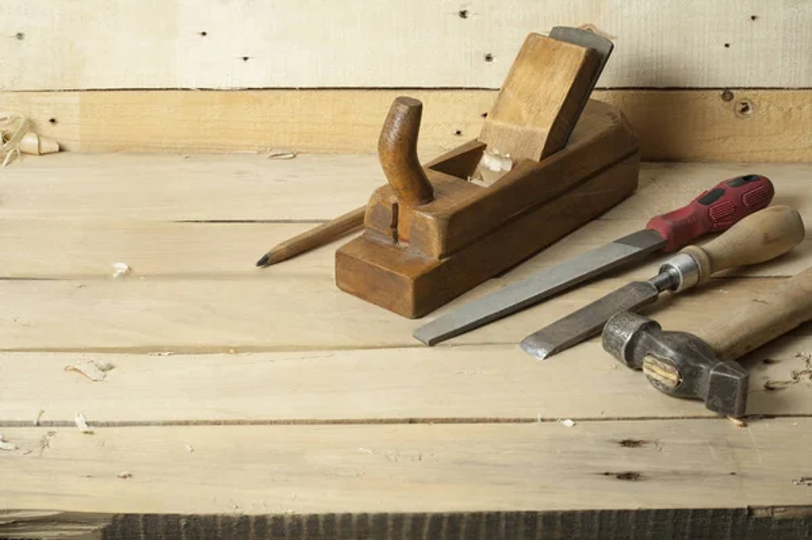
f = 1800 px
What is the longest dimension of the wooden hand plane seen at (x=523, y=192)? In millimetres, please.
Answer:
Around 267 mm
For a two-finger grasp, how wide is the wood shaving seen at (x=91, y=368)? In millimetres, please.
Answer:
Around 13 mm
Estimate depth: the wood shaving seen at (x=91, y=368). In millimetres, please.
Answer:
Around 1237 mm
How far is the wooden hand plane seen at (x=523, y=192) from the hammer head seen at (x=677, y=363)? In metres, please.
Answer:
Around 0.223 m
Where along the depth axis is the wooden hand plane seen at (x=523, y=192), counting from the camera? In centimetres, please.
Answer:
Around 135.4 cm
